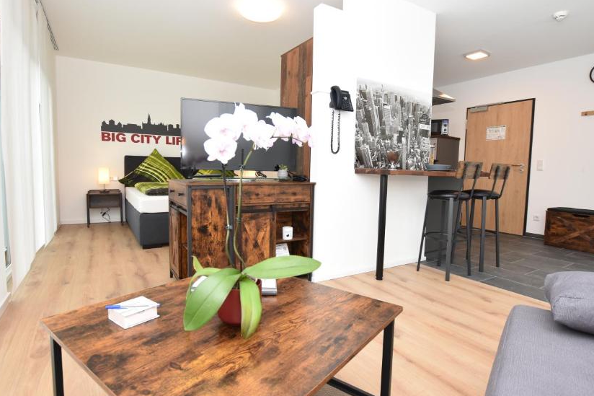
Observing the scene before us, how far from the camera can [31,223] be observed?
110 inches

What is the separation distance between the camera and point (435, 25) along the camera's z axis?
346 centimetres

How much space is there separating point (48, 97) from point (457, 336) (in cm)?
497

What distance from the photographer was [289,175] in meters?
3.03

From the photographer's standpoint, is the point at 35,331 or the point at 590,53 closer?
the point at 35,331

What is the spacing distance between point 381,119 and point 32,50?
3291 millimetres

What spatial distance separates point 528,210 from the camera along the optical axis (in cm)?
498

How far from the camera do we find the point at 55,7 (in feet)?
11.5

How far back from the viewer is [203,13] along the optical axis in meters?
3.54

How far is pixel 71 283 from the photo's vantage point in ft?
8.70

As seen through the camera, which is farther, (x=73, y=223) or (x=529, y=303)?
(x=73, y=223)

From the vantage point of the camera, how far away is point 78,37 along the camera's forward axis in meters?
4.29

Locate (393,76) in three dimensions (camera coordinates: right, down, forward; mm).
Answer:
(894, -1128, 3088)

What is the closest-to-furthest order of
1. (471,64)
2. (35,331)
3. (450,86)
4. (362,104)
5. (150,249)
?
(35,331), (362,104), (150,249), (471,64), (450,86)

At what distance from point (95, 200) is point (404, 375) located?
523cm

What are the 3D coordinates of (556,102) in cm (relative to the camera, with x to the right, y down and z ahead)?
(364, -134, 465)

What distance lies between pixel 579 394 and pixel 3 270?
276cm

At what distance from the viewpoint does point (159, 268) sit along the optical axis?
3.06 metres

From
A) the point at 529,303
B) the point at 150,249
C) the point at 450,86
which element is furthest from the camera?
the point at 450,86

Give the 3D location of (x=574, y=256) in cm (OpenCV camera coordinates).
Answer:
(321, 68, 382)

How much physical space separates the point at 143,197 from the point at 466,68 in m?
4.96

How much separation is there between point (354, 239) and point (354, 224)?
0.14 metres

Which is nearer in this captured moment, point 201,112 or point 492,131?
point 201,112
